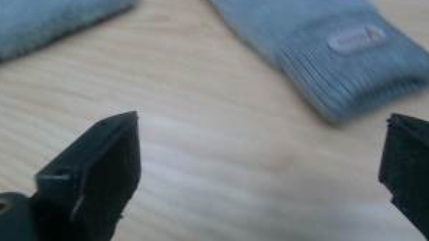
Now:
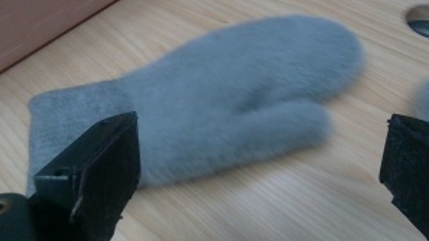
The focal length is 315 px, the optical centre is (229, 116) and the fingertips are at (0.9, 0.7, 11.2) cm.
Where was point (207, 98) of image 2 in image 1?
out of view
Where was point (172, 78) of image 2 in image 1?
out of view
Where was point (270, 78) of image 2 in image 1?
out of view
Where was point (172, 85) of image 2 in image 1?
out of view
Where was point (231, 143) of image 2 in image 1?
[58, 9]
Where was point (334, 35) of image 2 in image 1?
out of view
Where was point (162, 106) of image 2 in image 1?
[0, 1]
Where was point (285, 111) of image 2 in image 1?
out of view
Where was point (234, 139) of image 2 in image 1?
[60, 7]
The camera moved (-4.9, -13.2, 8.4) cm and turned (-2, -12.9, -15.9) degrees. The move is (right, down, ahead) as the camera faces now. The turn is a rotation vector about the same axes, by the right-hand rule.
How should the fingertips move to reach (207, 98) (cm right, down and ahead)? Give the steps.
In image 1: out of view, so can't triangulate
Depth ~ 18.9 cm
Right of the camera = (x - centre x) * depth / focal length = (207 - 229) * 18.9 / 315 = -1.3 cm
Down from the camera = (y - centre y) * depth / focal length = (98 - 116) * 18.9 / 315 = -1.1 cm
From the fingertips = (right, down, depth) - fingertips = (-1.3, -1.1, 18.9) - (0.9, 0.7, 11.2) = (-2.2, -1.8, 7.7) cm
If I closed now, would that point be between the fingertips? no
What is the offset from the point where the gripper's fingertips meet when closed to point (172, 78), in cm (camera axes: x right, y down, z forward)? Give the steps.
In image 1: out of view, so can't triangulate
Depth ~ 20.1 cm
Right of the camera = (x - centre x) * depth / focal length = (172 - 229) * 20.1 / 315 = -3.6 cm
Down from the camera = (y - centre y) * depth / focal length = (78 - 116) * 20.1 / 315 = -2.4 cm
From the fingertips = (right, down, depth) - fingertips = (-3.6, -2.4, 20.1) - (0.9, 0.7, 11.2) = (-4.5, -3.1, 8.9) cm
If I closed now, would that point be between the fingertips? no
